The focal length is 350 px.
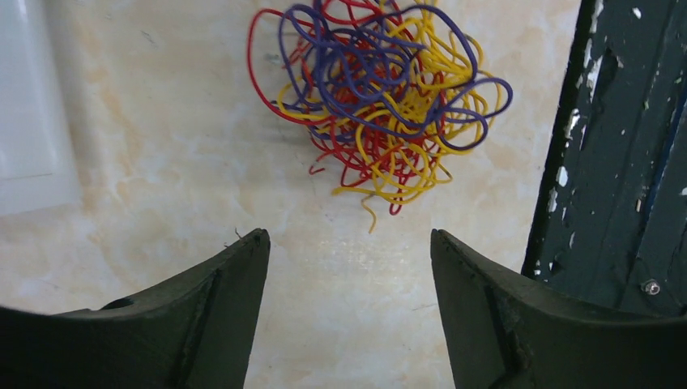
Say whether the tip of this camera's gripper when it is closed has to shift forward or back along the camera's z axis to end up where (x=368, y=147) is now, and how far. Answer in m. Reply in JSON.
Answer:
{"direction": "forward", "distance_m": 0.020}

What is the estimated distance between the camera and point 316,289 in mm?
224

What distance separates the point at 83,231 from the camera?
20.6 cm

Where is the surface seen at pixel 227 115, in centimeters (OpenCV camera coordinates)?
(-6.8, -4.4, 19.4)

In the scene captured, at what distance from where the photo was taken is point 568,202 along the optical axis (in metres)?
0.22

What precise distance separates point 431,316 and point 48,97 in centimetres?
24.3

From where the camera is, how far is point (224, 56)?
186 millimetres

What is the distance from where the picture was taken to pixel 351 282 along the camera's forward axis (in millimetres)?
224

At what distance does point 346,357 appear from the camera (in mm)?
239

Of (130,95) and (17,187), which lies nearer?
(17,187)

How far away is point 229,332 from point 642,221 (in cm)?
25.1

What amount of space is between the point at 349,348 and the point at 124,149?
0.19 meters

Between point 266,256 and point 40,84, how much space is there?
13.0 centimetres

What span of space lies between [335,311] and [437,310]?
68 millimetres

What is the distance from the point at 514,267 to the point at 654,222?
9.0 cm

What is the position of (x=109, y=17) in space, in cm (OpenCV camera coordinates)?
(-12.4, -9.1, 17.9)

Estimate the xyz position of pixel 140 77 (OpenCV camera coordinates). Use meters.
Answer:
(-0.112, -0.063, 0.187)

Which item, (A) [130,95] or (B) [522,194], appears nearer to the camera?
(A) [130,95]

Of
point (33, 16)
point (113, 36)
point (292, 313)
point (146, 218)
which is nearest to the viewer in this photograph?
point (33, 16)

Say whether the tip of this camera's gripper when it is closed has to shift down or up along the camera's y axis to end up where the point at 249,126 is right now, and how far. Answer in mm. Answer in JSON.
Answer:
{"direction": "up", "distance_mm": 58}

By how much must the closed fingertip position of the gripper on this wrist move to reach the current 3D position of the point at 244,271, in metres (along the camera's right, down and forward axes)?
(-0.034, 0.006, -0.034)

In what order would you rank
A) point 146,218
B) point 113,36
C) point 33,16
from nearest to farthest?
1. point 33,16
2. point 113,36
3. point 146,218

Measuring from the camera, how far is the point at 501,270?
9.9cm

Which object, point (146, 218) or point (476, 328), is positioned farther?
point (146, 218)

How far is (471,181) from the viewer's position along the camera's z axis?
21.2 cm

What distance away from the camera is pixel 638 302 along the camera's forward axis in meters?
0.23

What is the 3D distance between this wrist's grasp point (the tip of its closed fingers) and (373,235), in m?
0.07
